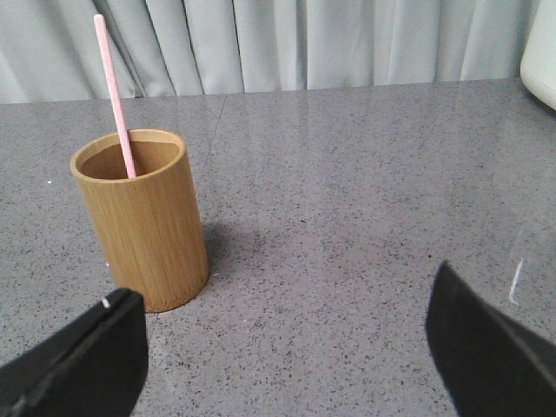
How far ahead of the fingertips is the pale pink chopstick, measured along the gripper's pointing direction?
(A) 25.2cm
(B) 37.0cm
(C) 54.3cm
A
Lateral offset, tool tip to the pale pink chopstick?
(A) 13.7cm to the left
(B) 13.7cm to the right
A
